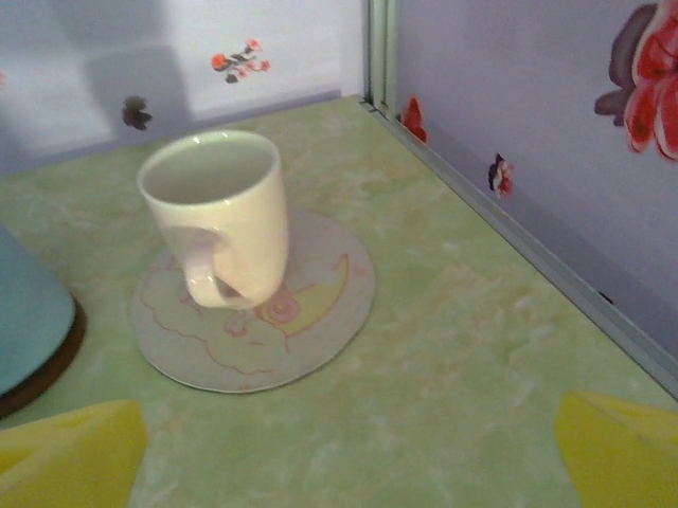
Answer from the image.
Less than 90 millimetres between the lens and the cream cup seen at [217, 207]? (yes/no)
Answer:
No.
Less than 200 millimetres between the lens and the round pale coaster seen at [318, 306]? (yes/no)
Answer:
No.
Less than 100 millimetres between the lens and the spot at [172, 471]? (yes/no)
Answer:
No.
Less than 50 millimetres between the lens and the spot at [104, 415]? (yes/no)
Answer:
No.
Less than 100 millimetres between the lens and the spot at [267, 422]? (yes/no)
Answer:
No.
